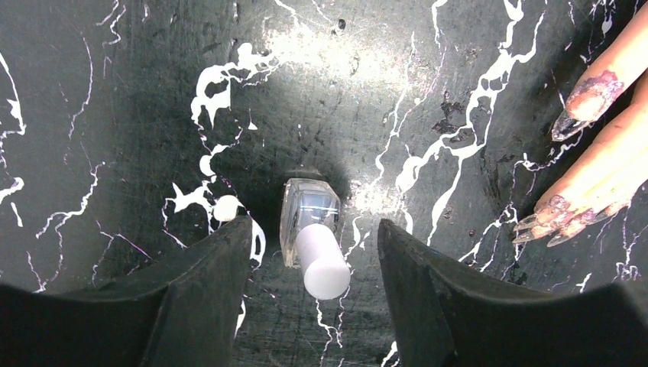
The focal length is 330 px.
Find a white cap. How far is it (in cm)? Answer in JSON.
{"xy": [325, 269], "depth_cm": 10.7}
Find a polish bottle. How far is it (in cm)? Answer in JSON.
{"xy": [309, 227], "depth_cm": 13.2}
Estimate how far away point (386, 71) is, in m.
0.160
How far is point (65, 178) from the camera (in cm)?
14.7
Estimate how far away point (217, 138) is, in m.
0.154
